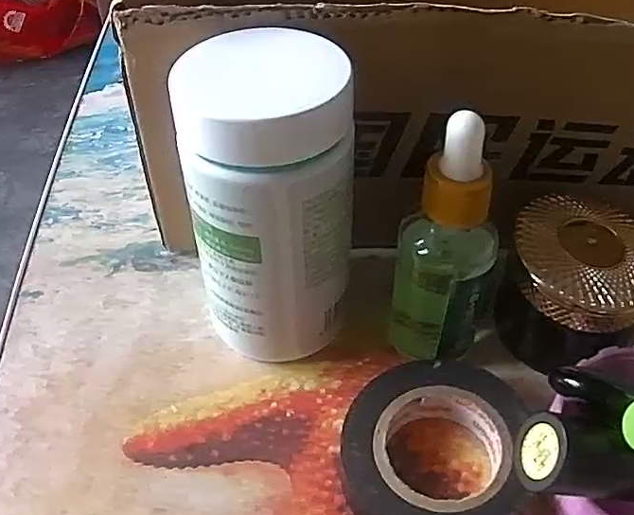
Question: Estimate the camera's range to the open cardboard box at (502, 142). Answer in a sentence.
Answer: I'd say 25.7 cm.

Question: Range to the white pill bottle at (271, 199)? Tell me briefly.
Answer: 20.2 cm from the camera.

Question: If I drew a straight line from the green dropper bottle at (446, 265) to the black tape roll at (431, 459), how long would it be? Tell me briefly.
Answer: Approximately 6.6 cm.

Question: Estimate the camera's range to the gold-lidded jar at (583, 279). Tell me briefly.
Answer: About 23.1 cm.

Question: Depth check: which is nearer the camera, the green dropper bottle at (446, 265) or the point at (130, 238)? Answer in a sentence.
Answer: The green dropper bottle at (446, 265) is closer.

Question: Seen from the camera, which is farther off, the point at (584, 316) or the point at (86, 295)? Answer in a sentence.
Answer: The point at (86, 295), it's more distant.

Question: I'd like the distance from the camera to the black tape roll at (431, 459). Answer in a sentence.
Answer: It's roughly 23.2 cm from the lens.

